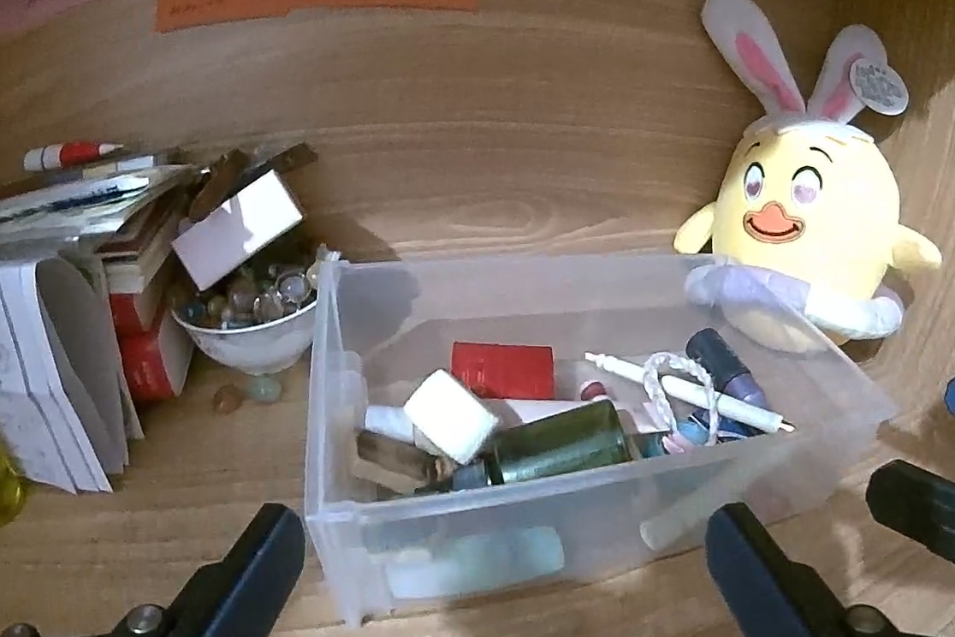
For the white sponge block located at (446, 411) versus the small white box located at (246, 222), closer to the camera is the white sponge block.
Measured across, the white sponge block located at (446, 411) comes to 0.04 metres.
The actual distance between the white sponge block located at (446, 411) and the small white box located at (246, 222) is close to 0.16 metres.
